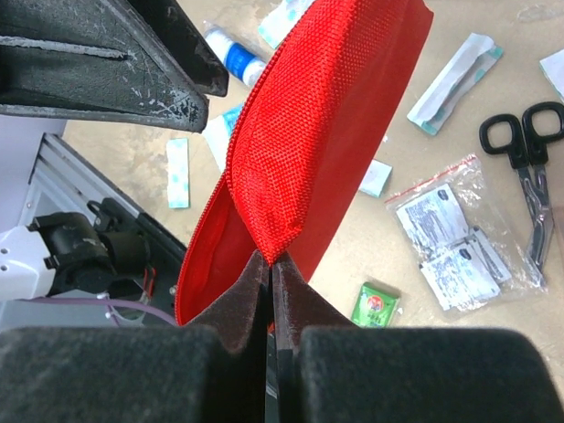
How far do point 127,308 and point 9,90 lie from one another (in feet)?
1.549

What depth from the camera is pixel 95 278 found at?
0.440m

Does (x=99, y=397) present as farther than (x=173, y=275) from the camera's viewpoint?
No

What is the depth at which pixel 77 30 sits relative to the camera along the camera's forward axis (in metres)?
0.128

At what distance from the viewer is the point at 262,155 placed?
12.1cm

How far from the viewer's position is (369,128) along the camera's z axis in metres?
0.151

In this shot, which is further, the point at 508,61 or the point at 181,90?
the point at 508,61

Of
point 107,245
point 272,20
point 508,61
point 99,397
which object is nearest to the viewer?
point 99,397

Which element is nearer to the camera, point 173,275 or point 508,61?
point 508,61

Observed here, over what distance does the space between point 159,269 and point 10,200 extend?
1.176 feet

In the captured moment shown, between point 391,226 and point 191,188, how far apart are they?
0.257 meters

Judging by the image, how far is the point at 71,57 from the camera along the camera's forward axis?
132 millimetres

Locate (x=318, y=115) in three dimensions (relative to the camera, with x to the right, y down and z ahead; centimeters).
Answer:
(1.0, -2.7, 11.2)

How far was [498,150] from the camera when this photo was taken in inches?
13.13

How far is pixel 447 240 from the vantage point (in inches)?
13.76

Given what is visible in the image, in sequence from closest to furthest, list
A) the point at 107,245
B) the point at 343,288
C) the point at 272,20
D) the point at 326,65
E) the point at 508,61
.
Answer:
1. the point at 326,65
2. the point at 508,61
3. the point at 343,288
4. the point at 272,20
5. the point at 107,245

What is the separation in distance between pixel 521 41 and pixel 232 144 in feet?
1.036

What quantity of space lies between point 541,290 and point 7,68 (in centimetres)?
37.4

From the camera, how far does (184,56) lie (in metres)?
0.184

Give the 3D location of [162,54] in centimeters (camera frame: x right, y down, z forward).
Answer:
(-4.1, -5.3, 13.3)

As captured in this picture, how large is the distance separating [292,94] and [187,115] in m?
0.047

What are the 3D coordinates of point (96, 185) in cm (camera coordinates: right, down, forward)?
(-28.1, -4.0, 59.4)

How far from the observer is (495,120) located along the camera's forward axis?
33.4cm
